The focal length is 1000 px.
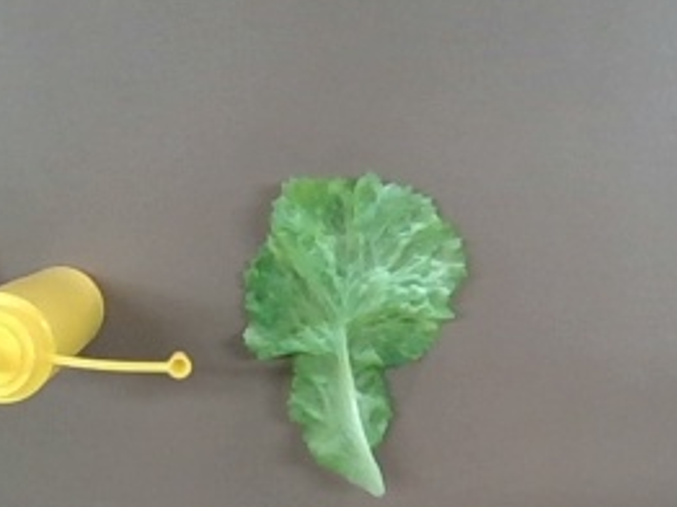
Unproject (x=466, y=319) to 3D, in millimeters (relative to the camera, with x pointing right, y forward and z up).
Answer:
(71, 565, -38)

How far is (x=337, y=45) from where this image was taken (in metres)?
0.549

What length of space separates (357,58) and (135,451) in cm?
25.2

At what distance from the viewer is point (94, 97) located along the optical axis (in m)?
0.545

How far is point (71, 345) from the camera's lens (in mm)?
468

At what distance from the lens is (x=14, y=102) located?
0.543 m

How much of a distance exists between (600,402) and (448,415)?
8.7 centimetres

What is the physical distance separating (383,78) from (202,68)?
9.8cm

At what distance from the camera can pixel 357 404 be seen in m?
0.540

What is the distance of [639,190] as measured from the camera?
1.844 feet

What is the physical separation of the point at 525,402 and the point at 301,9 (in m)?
0.250

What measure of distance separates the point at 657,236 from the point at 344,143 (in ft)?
0.591

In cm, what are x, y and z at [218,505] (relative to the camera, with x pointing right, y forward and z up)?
(-7.0, 56.6, -14.6)

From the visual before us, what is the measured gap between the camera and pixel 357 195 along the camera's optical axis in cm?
54.6

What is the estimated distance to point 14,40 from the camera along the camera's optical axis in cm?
54.1

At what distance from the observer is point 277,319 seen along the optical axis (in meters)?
0.552

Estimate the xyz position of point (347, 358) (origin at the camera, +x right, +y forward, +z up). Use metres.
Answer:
(0.004, 0.540, -0.057)

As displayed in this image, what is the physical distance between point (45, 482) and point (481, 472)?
25.2cm
